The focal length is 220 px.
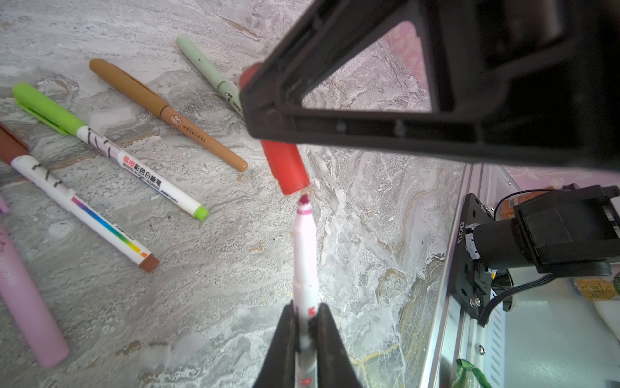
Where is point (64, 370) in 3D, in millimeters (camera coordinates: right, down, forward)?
(-133, 93, 119)

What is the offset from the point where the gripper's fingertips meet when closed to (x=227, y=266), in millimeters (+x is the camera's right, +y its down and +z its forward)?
(-64, 7, 79)

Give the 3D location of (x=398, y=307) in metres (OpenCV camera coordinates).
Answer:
(0.101, 0.121, 0.241)

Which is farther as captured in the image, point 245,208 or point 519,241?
point 519,241

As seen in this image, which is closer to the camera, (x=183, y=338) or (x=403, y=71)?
(x=183, y=338)

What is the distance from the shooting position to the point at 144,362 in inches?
5.29

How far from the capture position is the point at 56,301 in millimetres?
126

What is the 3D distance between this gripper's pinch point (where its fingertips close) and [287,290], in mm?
102

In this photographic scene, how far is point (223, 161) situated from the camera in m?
0.20

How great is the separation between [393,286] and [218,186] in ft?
0.70

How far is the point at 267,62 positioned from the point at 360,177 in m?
0.23

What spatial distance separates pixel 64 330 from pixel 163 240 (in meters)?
0.06

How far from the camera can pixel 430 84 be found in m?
0.07

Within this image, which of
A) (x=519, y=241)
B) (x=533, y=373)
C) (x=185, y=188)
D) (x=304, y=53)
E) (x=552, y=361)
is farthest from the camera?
(x=552, y=361)

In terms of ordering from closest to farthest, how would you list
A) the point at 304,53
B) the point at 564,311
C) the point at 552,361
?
the point at 304,53, the point at 552,361, the point at 564,311

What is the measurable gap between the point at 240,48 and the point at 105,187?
20.1 centimetres

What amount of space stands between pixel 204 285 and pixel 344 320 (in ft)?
0.42

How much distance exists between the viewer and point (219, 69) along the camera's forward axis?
237 mm

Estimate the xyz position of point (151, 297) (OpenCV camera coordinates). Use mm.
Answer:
(-105, 68, 146)

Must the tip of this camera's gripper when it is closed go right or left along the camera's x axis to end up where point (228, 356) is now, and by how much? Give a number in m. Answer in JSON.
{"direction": "left", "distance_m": 0.057}

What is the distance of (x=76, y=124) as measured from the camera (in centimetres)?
15.1

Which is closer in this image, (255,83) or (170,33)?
(255,83)

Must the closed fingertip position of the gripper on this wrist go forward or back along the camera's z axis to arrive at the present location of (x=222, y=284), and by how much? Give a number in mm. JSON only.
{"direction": "forward", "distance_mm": 74}

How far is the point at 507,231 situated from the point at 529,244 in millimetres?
29

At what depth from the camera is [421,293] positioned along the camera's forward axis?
0.867 feet

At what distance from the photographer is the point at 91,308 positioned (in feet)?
0.43

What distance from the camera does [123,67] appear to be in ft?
0.62
